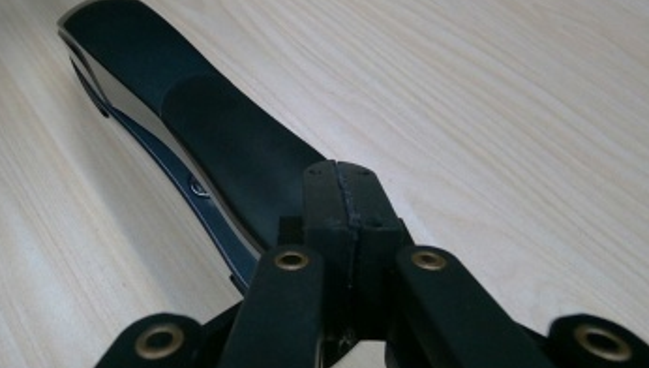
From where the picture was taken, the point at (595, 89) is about 27.6 cm away.
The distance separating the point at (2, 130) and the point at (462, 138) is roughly 28.1 cm.
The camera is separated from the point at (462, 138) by 25.2 cm.
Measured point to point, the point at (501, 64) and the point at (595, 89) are 6.1 cm apart.
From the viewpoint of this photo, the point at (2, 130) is 23.5 cm away.
